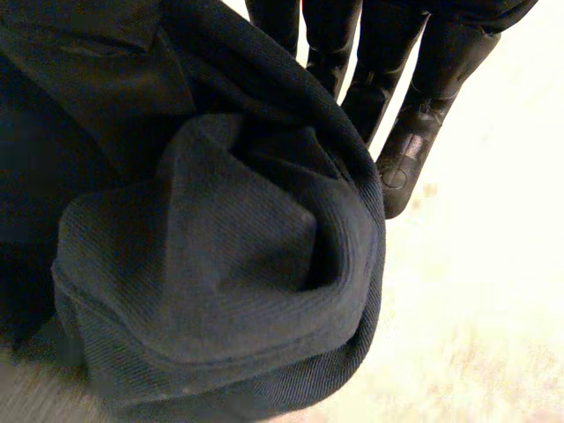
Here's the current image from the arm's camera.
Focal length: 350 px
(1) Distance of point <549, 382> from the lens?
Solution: 54.2 centimeters
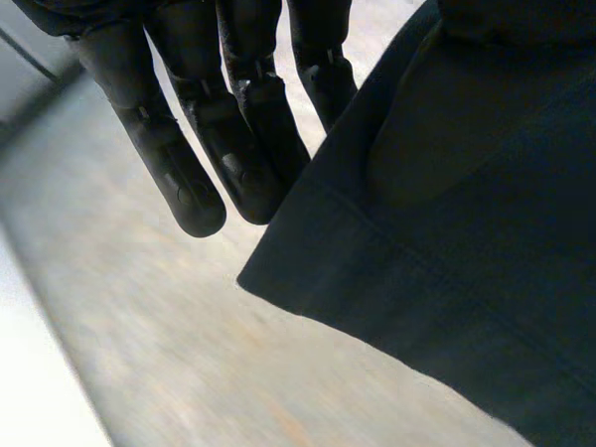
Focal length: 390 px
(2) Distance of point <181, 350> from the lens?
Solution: 68.2 centimeters
